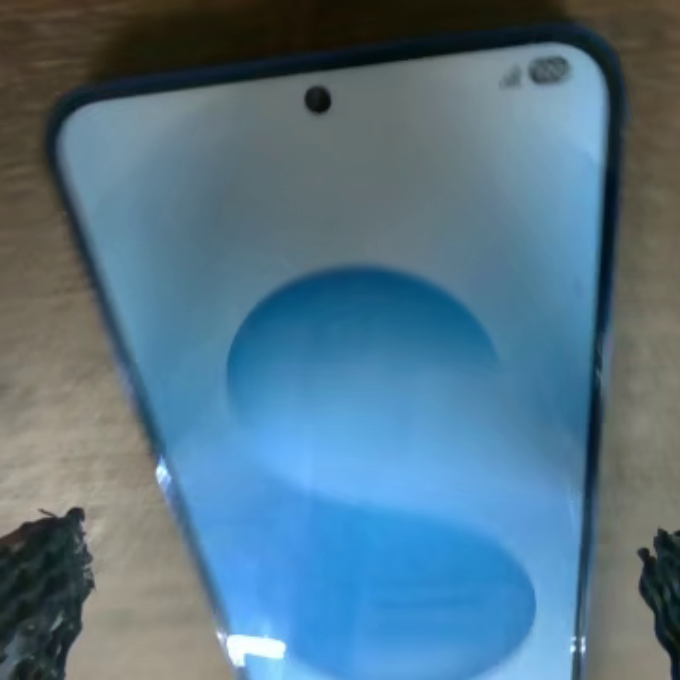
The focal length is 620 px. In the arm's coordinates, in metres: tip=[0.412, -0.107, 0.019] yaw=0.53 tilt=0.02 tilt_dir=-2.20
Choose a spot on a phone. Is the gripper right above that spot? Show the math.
Phone: pixel (342, 206)
Going straight down, the gripper lands at: (374, 493)
Offset right in the image ~ -0.005 m
Offset up in the image ~ 0.051 m
Image right, in the arm's axes = (cos(yaw), sin(yaw)) = (cos(0.53), sin(0.53)) = (0.863, 0.506)
Image up, in the arm's axes = (-sin(yaw), cos(yaw)) = (-0.506, 0.863)
Move = offset right * image right + offset up * image up = -0.005 * (0.863, 0.506) + 0.051 * (-0.506, 0.863) = (-0.030, 0.041) m
Goal = tip + move = (0.412, -0.107) + (-0.030, 0.041) = (0.382, -0.066) m
Distance to move = sqrt((-0.030)**2 + 0.041**2) = 0.051 m
Lined up (within 0.02 m)? 0.051 >= 0.02, so no
